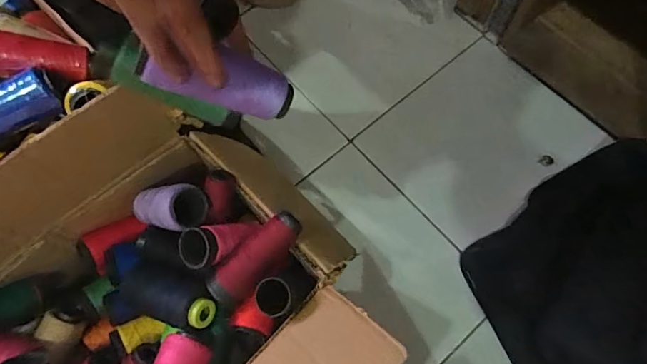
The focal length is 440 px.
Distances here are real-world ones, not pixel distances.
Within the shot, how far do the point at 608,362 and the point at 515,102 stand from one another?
1.729 ft

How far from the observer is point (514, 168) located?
85.8 cm

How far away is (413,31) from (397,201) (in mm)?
419

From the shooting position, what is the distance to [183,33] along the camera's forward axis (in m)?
0.27

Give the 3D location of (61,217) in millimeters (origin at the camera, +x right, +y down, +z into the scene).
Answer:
(-305, 41, 518)

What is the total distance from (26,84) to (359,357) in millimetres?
438

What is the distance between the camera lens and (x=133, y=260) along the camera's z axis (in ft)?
1.68

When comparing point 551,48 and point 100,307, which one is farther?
point 551,48

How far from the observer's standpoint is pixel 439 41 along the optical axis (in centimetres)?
98.0

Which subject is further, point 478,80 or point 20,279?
point 478,80

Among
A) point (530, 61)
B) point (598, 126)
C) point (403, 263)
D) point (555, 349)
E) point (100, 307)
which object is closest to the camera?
point (100, 307)

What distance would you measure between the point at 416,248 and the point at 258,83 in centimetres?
53.0

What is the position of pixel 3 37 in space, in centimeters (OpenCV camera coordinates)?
(-35.1, -15.9, 48.8)

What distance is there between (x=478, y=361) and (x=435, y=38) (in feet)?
2.19

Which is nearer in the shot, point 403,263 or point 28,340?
point 28,340

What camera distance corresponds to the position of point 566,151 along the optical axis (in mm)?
841

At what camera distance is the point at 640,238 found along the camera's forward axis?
30.23 inches

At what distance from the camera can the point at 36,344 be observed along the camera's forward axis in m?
0.50

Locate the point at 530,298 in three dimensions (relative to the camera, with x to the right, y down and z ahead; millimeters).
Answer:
(334, 188, 707)

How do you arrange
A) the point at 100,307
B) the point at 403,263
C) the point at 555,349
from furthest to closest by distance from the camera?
the point at 403,263, the point at 555,349, the point at 100,307

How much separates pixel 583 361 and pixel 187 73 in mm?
648

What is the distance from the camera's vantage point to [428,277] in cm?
77.1

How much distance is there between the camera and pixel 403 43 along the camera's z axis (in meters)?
1.00
